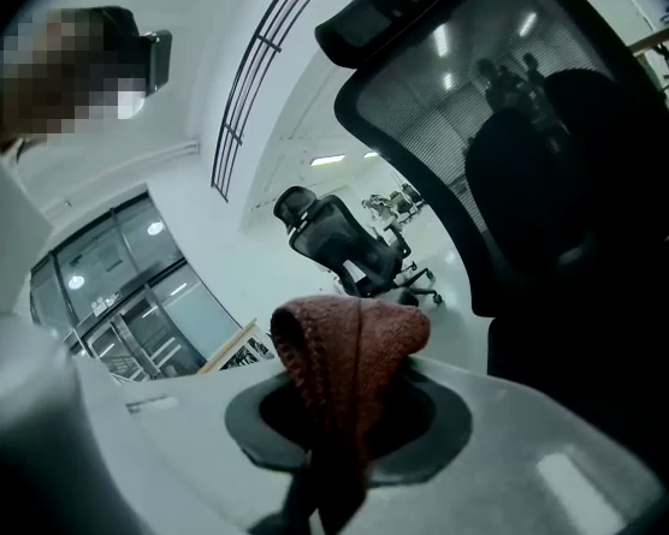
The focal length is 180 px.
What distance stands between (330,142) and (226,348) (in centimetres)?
399.6

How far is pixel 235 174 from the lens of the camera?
267.7cm

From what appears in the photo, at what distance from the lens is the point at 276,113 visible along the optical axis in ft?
5.482

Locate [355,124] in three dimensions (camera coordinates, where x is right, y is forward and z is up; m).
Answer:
(0.034, 0.286, 0.270)

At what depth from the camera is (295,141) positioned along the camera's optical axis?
2680 millimetres

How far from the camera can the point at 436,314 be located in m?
1.052

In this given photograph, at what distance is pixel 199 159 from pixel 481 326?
222.60 inches

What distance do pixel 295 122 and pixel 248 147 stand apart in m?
0.782

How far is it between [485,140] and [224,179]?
13.812 feet

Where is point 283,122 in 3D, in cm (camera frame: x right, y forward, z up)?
(-65.9, 182.0, 174.6)

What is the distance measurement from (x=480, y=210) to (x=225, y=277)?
377.0 cm

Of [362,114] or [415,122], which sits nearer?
[415,122]

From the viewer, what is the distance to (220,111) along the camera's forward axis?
7.543ft

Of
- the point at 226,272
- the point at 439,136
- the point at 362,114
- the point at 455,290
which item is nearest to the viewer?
the point at 439,136

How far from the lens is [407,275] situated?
142.0 centimetres

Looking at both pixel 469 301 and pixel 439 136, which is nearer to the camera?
pixel 439 136

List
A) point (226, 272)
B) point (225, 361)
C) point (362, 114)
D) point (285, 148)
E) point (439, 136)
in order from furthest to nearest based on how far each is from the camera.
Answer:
point (226, 272) → point (285, 148) → point (225, 361) → point (362, 114) → point (439, 136)

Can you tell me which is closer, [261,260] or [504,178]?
[504,178]

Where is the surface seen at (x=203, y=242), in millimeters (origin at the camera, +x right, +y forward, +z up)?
(-2533, 3157, 463)

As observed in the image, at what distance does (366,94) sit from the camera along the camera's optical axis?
25.3 cm

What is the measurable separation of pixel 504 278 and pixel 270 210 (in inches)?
180.89

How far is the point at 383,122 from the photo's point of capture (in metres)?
0.259

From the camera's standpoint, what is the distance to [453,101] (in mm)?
172
